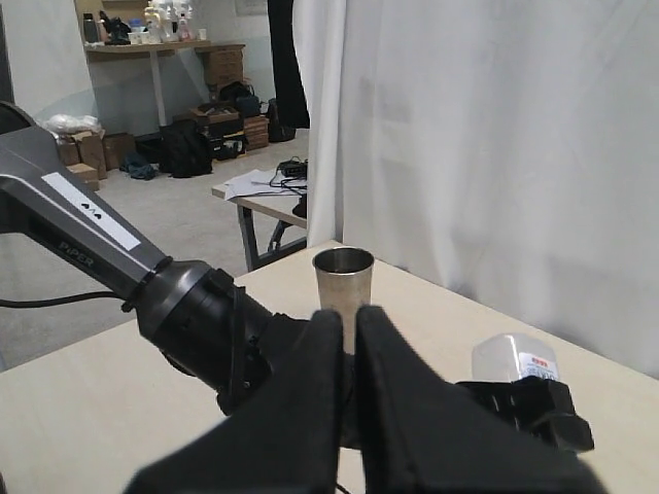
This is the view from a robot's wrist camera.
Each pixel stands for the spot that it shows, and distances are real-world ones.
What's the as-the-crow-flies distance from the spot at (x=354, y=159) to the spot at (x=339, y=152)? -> 0.052 metres.
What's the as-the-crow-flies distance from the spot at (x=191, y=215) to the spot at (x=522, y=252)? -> 2.786 metres.
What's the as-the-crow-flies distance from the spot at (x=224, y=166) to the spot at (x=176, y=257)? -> 1.675 metres.
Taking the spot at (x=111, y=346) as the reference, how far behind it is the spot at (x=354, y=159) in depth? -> 0.198 metres.
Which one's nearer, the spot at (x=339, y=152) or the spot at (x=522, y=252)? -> The spot at (x=522, y=252).
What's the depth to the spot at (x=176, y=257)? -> 2.756 metres.
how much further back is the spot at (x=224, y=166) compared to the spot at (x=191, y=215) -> 0.976 metres.
